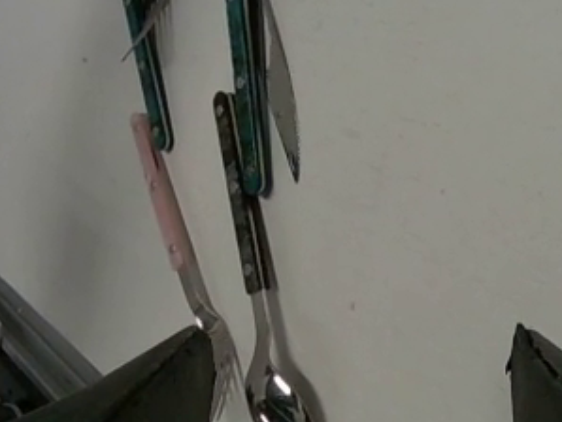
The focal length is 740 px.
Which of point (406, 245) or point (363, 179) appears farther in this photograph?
point (363, 179)

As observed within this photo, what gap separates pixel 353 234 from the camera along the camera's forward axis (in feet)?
1.105

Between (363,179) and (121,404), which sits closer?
(121,404)

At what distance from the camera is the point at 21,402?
0.638 metres

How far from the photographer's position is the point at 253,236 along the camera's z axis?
387 mm

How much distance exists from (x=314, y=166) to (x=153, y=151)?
0.151 meters

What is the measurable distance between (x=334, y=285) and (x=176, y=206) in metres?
0.147

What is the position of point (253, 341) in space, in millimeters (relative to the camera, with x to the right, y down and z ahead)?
(-14, 69, 393)

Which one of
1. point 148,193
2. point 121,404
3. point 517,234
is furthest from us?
point 148,193

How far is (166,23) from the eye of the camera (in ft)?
1.569

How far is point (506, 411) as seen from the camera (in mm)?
265

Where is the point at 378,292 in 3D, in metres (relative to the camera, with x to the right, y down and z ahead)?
(0.043, 0.036, 0.323)

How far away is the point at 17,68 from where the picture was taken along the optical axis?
0.689m

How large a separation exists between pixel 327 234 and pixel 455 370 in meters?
0.096

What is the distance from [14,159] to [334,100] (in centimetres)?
42.3

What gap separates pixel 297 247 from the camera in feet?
1.210

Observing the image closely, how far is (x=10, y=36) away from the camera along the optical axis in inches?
27.70

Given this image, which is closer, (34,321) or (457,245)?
(457,245)

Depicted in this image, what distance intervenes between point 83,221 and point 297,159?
0.252 m

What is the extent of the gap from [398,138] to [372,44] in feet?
0.155

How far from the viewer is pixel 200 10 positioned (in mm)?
449

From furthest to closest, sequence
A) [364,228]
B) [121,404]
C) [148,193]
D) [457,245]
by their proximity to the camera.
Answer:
[148,193] > [364,228] > [457,245] > [121,404]

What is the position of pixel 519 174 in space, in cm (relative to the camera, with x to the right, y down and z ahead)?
(8.9, -1.4, 26.7)
